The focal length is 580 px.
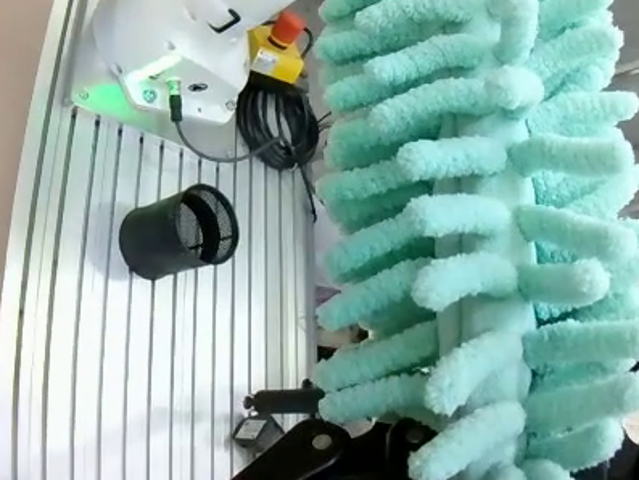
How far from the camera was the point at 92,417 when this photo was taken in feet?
1.625

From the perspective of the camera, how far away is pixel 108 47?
53.3 cm

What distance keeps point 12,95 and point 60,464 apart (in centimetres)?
32.0

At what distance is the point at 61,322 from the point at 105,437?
4.67 inches

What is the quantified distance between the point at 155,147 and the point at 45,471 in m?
0.362

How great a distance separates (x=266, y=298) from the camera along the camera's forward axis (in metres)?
0.748

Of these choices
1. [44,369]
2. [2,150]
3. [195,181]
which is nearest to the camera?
[2,150]

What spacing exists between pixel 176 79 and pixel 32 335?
29.6cm

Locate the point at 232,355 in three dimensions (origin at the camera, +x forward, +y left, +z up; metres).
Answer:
(0.671, 0.101, -0.137)

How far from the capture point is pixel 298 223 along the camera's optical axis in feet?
2.820

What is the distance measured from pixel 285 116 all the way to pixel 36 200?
41.4 centimetres

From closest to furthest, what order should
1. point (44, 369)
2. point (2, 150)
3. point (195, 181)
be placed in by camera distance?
point (2, 150), point (44, 369), point (195, 181)

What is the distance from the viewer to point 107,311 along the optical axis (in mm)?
528

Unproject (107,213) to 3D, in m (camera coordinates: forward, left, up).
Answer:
(0.547, 0.210, 0.026)

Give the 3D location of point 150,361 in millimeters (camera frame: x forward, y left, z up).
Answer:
(569, 171, -126)

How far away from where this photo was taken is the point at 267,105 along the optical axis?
782mm

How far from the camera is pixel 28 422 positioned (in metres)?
0.438

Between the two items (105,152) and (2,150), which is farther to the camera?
(105,152)

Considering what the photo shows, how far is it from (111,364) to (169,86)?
29.4 cm

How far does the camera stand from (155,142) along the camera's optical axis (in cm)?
62.4

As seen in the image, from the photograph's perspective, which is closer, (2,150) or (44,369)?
(2,150)

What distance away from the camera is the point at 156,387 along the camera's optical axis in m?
0.572

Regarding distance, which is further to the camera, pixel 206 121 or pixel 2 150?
pixel 206 121
